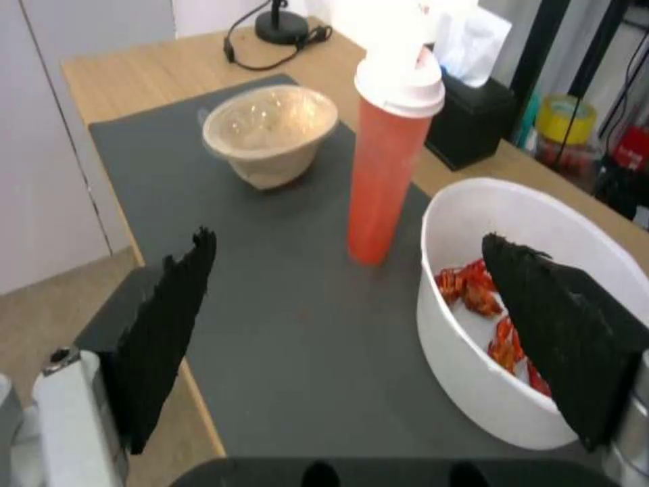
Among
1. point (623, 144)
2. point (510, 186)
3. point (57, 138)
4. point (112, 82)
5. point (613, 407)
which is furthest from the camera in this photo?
point (623, 144)

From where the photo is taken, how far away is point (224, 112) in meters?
0.483

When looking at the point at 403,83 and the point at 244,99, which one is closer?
the point at 403,83

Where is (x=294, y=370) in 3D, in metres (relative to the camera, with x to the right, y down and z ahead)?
(-0.033, 0.098, 0.338)

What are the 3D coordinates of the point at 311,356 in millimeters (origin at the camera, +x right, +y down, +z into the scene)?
(-15, 90, 350)

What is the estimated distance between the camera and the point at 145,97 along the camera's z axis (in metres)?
0.605

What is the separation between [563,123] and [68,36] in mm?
1421

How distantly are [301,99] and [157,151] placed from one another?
9.39 inches

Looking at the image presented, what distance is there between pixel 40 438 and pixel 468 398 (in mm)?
322

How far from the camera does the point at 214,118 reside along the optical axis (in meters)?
0.468

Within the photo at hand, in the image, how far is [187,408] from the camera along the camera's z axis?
3.553 ft

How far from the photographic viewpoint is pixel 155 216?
0.437 metres

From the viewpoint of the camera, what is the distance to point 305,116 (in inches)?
21.54

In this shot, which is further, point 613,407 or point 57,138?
point 57,138

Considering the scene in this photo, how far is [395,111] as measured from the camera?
296mm

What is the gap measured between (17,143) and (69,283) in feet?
1.361

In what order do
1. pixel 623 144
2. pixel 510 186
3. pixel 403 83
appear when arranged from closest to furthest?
pixel 403 83
pixel 510 186
pixel 623 144

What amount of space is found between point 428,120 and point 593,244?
9.24 inches

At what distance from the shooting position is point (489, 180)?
1.335 ft

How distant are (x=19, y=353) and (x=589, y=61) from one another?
2005 mm

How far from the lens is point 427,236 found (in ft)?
1.147

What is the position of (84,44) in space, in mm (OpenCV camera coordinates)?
(-767, -473, 1030)
